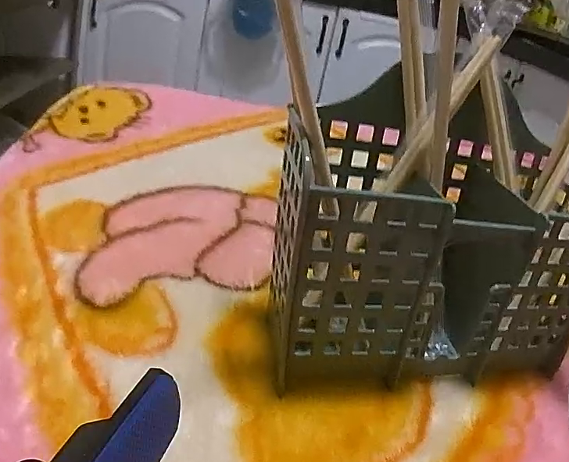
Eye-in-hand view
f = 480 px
What depth does the camera see the surface at 469,340 at? Tell me briefly.
Around 0.233 m.
What depth does the camera see the surface at 241,121 at? Tell me briefly.
Around 0.579 m.
What depth does the camera see the surface at 485,438 at? Tell me briefly.
Around 0.210 m.
